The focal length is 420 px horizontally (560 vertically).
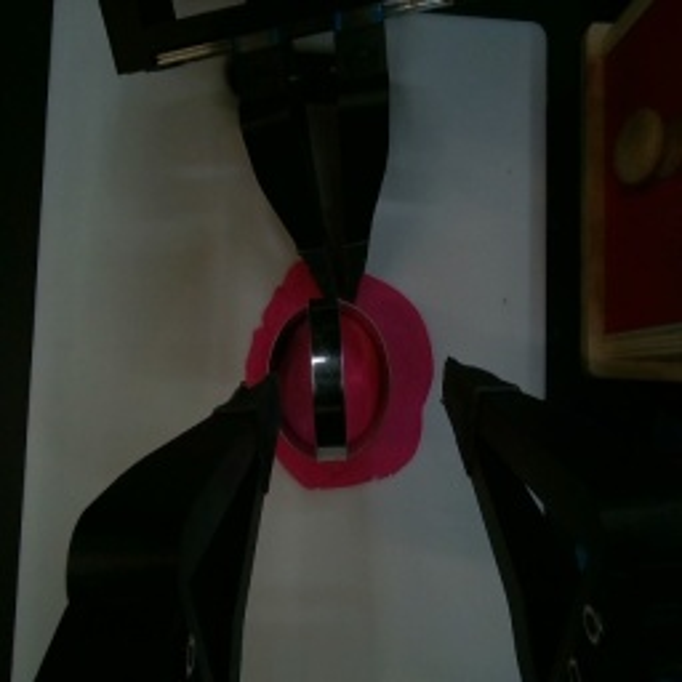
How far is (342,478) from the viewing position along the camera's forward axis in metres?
0.212

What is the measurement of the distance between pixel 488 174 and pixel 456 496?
0.429 ft

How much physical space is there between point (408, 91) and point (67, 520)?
0.246 metres

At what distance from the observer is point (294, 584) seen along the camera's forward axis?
0.216m

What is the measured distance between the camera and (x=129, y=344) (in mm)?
216

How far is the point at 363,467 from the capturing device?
212 mm

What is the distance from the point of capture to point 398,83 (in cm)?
22.5

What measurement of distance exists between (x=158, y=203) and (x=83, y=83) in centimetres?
6.3

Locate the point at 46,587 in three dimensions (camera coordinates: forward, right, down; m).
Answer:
(0.211, -0.150, 0.094)

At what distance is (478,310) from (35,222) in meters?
0.236

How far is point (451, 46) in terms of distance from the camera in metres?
0.226

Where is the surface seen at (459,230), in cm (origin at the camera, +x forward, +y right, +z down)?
(22.3, 6.4, -4.5)

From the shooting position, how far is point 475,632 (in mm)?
217

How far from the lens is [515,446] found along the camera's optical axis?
98 millimetres

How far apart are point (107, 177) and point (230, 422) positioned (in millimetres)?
167

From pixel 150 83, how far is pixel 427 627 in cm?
26.0

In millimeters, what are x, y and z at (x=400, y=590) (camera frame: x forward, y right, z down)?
(216, 31, 97)

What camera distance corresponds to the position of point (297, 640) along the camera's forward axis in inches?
8.45
